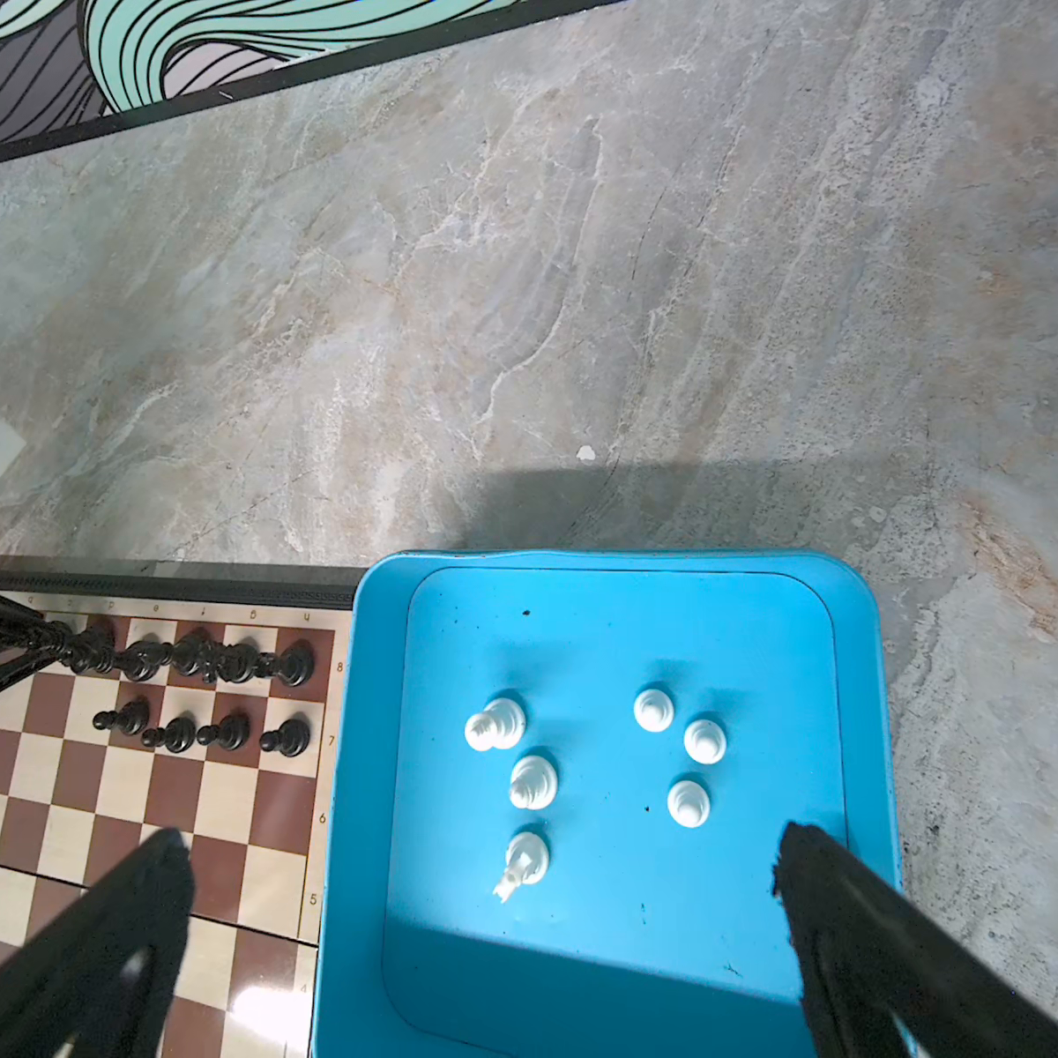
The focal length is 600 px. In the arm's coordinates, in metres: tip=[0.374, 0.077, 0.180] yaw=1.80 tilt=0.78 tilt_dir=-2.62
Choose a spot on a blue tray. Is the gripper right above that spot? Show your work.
Blue tray: at (619, 953)
Going straight down, the gripper lands at: (588, 757)
Gap right in the image ≈ 0.008 m
Gap up in the image ≈ -0.068 m
Image right, in the arm's axes = (cos(yaw), sin(yaw)) = (cos(1.80), sin(1.80)) = (-0.227, 0.974)
Image up, in the arm's axes = (-sin(yaw), cos(yaw)) = (-0.974, -0.227)
Move = gap right · image right + gap up · image up = 0.008 · (-0.227, 0.974) + (-0.068) · (-0.974, -0.227) = (0.064, 0.023) m
New position = tip + move = (0.374, 0.077) + (0.064, 0.023) = (0.438, 0.100) m
Length of the move = √(0.064² + 0.023²) = 0.068 m
Lined up (within 0.02 m)? 0.068 ≥ 0.02, so no
